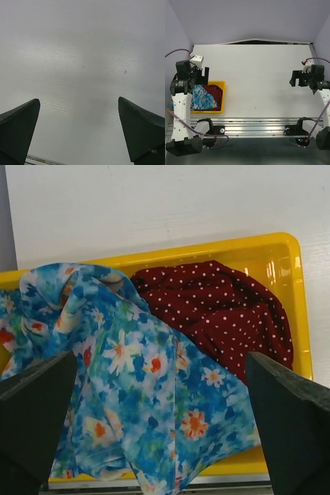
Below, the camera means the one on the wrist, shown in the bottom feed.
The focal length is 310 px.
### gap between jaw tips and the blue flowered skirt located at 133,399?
roughly 15.2 centimetres

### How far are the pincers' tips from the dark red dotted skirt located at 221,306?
roughly 20.9 centimetres

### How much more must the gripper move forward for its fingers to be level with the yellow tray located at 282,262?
roughly 17.7 centimetres

